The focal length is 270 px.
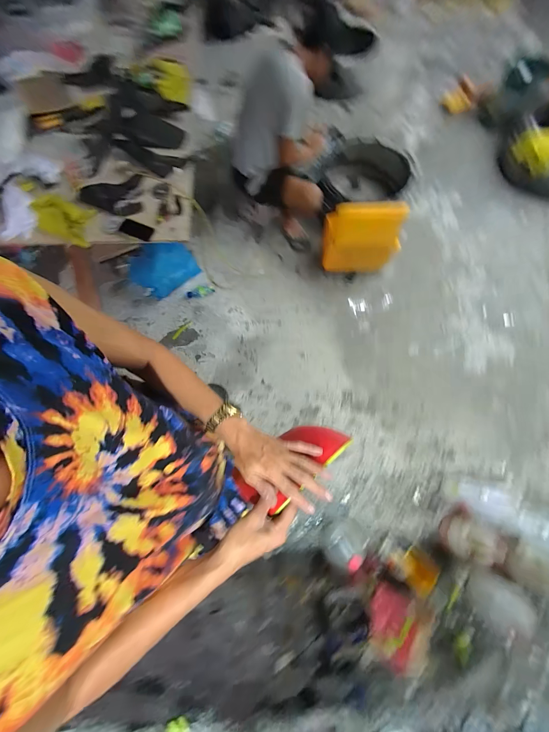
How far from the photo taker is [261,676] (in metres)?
1.048

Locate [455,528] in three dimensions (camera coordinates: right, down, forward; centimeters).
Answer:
(79.2, 71.1, 117.9)

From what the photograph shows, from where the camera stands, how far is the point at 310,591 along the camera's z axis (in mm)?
1198

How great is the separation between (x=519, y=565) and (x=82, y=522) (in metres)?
1.598

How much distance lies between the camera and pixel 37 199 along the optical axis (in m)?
1.230

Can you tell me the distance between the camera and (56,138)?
4.458 ft

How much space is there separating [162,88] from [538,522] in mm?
2671

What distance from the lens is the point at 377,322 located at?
181.2 centimetres

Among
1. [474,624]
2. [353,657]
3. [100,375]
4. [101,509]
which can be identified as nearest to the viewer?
[101,509]

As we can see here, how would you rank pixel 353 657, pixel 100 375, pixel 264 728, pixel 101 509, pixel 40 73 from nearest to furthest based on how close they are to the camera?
pixel 101 509, pixel 100 375, pixel 264 728, pixel 353 657, pixel 40 73

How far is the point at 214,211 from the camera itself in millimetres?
1663

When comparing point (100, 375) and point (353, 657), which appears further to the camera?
point (353, 657)

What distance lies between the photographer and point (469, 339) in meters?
1.659

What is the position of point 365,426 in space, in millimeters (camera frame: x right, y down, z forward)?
(472, 313, 1403)

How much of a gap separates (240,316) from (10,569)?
1.471m

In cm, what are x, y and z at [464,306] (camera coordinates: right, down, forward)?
(117.4, -36.7, 166.6)

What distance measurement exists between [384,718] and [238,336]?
1.414m

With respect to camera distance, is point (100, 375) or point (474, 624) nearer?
point (100, 375)

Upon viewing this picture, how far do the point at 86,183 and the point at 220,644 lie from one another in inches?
85.28

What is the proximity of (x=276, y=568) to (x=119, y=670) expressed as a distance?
1.114 meters

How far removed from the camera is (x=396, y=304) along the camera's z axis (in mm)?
1766

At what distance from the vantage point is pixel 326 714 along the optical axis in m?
0.570

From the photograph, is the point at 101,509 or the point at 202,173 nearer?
the point at 101,509
